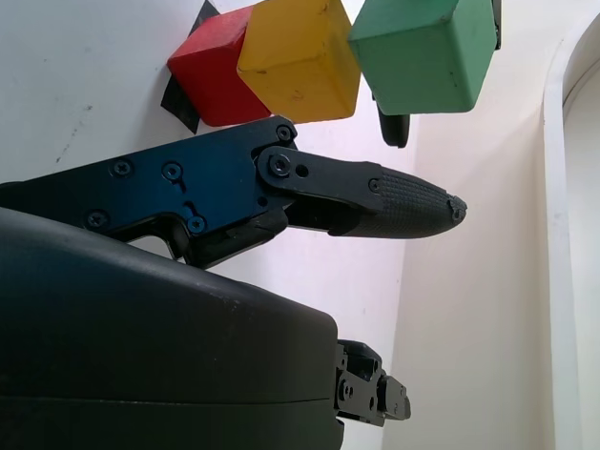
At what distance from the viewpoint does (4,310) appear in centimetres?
4.7

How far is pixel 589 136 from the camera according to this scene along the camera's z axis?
732mm

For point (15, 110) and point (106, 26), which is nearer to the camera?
point (15, 110)

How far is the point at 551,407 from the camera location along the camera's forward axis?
1.615 feet

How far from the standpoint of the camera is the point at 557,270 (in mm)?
542

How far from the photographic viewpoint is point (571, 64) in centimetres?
73.2

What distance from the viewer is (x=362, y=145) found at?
50.8cm

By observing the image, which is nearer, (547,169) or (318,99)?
(318,99)

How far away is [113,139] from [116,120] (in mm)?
10

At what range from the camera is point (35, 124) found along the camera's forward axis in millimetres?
155

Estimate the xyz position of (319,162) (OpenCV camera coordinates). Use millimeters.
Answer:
(5, -16, 97)

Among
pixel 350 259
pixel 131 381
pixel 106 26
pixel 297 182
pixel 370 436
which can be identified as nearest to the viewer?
pixel 131 381

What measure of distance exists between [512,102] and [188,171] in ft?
2.918

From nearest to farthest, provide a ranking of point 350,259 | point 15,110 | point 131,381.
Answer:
point 131,381
point 15,110
point 350,259

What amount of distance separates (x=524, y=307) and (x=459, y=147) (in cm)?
34.8

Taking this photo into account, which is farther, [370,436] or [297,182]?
[370,436]

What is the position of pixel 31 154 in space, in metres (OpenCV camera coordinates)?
(-0.110, -0.029, 0.153)

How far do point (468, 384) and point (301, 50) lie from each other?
649 millimetres

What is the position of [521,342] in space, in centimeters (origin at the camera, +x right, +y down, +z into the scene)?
(37.7, 20.1, 62.6)

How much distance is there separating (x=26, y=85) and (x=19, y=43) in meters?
0.016

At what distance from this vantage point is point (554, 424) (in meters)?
0.469

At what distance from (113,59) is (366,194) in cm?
15.8

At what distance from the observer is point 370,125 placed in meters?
0.536
